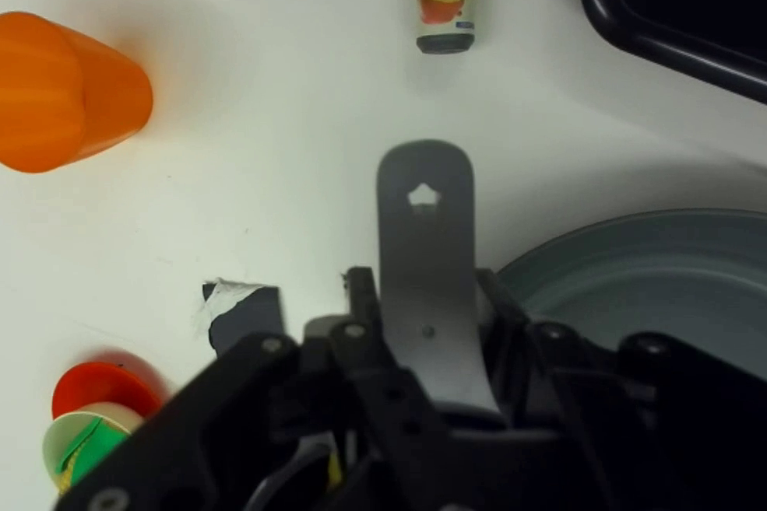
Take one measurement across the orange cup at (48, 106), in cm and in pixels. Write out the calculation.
Real size ~ 7.8 cm
Opposite edges: (22, 172), (78, 32)
Size in the image = sqrt((78 - 22)**2 + (172 - 32)**2) = 151 px
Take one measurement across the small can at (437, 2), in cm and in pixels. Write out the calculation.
Real size ~ 2.6 cm
Opposite edges: (417, 2), (474, 3)
Size in the image = sqrt((474 - 417)**2 + (3 - 2)**2) = 57 px
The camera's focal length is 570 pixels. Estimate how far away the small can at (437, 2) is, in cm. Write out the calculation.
Depth = focal length * real size / size in the image = 570 * 2.6 / 57 = 26.0 cm
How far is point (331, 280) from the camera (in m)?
0.34
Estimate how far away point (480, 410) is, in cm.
13.7
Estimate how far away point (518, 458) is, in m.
0.09
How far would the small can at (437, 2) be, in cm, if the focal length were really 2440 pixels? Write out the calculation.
Depth = focal length * real size / size in the image = 2440 * 2.6 / 57 = 111.3 cm
